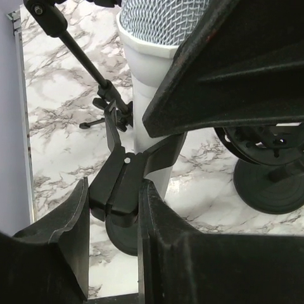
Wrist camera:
In which direction and by how much should the end effector translate sideways to align with the stand clip at <123, 166>? (in inches) Answer in a sentence.
Answer: Taken left-right from the claw, the stand clip at <123, 166> is located 0.1 in right.
How far forward of the tool tip is the stand clip at <123, 166>, along the tool axis? (in inches) Answer in a sentence.
Answer: Measured along the approach axis, the fingertips are short of the stand clip at <123, 166> by 0.4 in.
